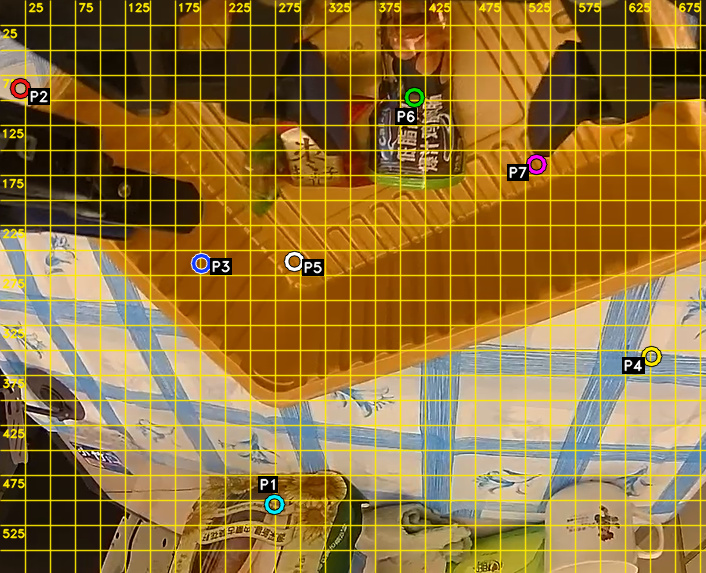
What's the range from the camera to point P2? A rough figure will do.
11 inches
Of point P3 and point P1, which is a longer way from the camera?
point P1
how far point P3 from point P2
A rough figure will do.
7 inches
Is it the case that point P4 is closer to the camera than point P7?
no
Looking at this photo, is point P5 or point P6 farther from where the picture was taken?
point P5
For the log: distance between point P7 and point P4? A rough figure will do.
6 inches
